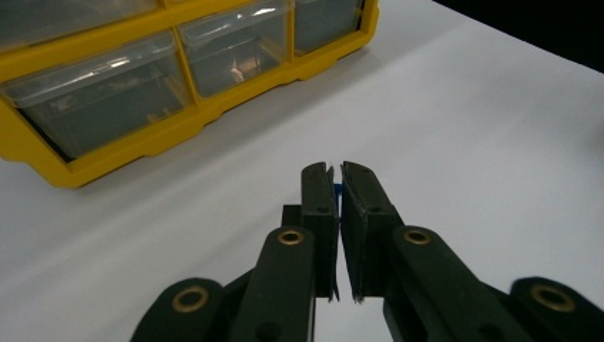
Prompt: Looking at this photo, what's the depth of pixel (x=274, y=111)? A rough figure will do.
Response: It's about 34 centimeters away.

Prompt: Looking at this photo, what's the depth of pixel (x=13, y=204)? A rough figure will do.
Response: It's about 26 centimeters away.

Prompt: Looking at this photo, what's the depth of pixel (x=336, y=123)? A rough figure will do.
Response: It's about 33 centimeters away.

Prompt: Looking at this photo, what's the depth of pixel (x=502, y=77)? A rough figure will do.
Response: It's about 39 centimeters away.

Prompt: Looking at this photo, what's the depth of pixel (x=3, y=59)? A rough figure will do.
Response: It's about 18 centimeters away.

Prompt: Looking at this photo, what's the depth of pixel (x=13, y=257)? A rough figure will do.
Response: It's about 23 centimeters away.

